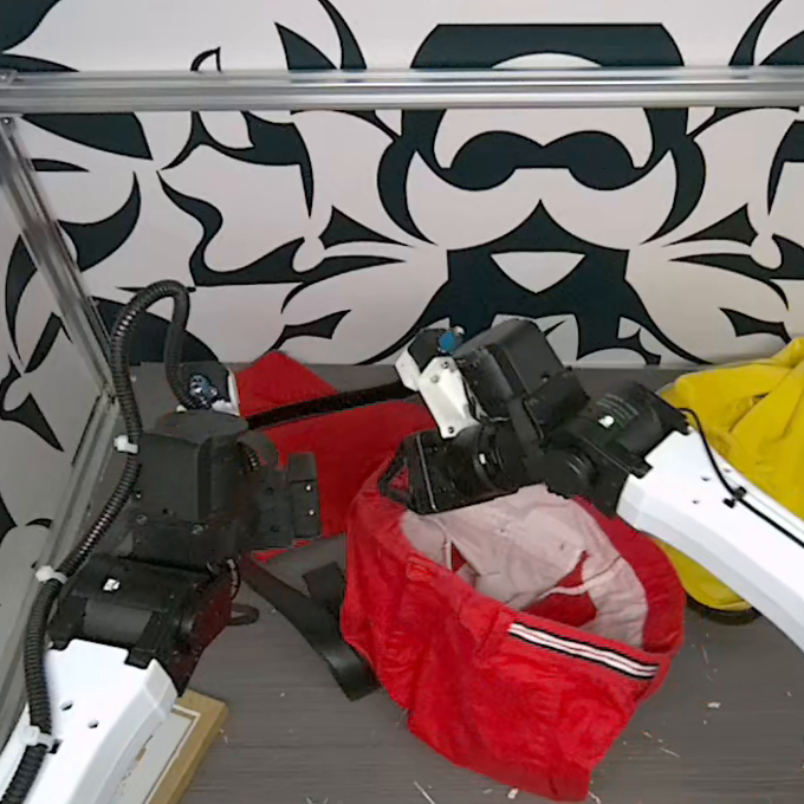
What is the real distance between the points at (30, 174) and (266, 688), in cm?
63.9
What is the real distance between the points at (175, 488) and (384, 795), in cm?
46.1
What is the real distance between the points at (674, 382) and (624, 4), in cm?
41.8
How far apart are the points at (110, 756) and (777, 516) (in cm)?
40.2
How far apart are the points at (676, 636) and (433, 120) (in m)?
0.616
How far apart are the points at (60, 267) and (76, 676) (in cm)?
78.0
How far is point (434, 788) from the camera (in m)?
0.876
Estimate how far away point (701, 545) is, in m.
0.563
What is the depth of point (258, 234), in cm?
110.4
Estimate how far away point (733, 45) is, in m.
0.926
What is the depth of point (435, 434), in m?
0.708
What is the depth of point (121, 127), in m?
0.991
